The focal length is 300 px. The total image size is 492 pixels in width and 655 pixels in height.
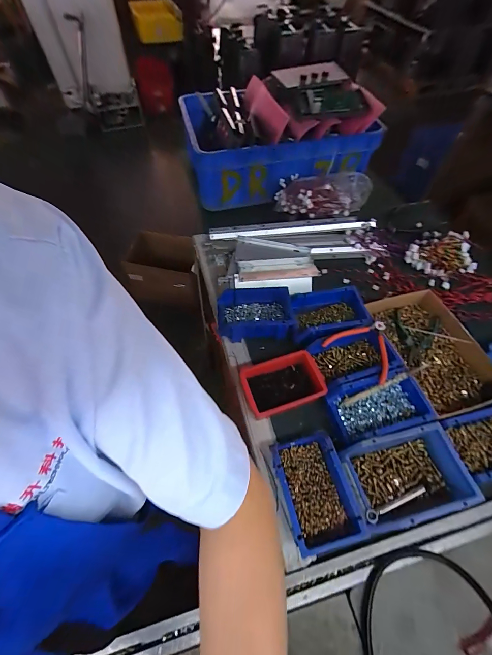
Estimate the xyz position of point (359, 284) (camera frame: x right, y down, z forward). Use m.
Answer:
(0.288, -0.109, 0.764)

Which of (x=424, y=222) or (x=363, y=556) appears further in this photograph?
(x=424, y=222)

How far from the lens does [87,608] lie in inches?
12.22

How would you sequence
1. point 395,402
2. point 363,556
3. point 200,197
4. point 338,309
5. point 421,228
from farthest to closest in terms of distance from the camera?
point 200,197
point 421,228
point 338,309
point 395,402
point 363,556

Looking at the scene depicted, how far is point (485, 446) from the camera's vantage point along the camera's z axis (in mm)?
533

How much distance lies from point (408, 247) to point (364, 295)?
0.195 m

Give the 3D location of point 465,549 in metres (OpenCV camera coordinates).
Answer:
(0.358, 0.362, 0.492)

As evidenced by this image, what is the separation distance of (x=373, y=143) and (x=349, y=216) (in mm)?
273

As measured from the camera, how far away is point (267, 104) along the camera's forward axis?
989 millimetres

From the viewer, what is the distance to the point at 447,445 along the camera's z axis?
495 mm

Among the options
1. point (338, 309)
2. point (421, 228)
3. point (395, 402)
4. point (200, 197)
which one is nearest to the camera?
point (395, 402)

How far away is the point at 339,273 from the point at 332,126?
18.32 inches

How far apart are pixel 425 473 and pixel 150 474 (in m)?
0.508

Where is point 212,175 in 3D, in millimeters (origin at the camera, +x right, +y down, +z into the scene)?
(-106, -485, 965)

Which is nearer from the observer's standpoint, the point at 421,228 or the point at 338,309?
the point at 338,309

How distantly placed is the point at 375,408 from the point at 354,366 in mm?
95

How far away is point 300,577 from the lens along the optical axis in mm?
473

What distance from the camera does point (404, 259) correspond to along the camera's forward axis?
31.76 inches

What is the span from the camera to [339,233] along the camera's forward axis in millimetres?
849

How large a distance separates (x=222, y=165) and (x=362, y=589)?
1.047 m

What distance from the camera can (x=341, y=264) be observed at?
80.1 centimetres

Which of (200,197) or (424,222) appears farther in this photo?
(200,197)

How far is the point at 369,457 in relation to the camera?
0.529 meters
